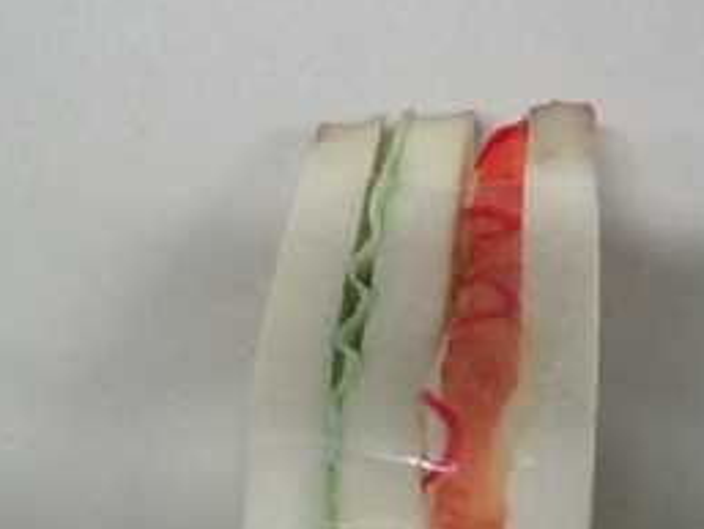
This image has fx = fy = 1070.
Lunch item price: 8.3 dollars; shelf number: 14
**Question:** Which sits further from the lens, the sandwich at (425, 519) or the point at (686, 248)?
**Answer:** The point at (686, 248), I'd say.

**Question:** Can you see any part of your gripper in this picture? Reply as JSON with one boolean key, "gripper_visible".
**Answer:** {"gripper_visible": false}

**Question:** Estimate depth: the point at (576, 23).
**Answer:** Estimated at 18.8 cm.

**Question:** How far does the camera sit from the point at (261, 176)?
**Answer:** Looks like 19.9 cm.

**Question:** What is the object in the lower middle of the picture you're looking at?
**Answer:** A sandwich

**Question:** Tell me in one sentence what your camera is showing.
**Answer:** A sandwich made of white bread with green and orange-red fillings stands against a plain pale grey background.

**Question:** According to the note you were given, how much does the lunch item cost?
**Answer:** The lunch item costs 8.3 dollars.

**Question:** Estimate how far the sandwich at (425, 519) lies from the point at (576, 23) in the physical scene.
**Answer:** Roughly 9.8 cm.

